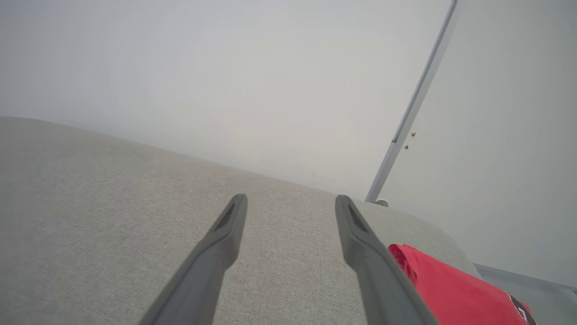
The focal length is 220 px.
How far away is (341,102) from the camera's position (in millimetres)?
544

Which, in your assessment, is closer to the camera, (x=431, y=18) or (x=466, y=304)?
(x=466, y=304)

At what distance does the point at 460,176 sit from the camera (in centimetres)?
66.0

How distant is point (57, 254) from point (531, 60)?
0.947 metres

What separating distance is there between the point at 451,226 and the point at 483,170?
214 millimetres

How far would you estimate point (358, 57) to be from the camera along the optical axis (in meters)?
0.499

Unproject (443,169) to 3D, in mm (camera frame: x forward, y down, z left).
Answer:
(656, 21, -462)

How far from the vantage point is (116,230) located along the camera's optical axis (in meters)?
0.258

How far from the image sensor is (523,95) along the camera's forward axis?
548 mm

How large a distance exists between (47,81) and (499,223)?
1.396 metres

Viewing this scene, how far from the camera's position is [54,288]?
0.193 meters

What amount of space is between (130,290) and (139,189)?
161mm

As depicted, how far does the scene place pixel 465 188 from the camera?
0.672 m

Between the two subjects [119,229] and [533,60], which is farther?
[533,60]

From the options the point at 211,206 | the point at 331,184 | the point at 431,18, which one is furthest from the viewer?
the point at 331,184

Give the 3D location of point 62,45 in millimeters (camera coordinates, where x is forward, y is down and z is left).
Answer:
(520, -290, 557)

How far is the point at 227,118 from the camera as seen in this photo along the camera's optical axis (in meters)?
0.578
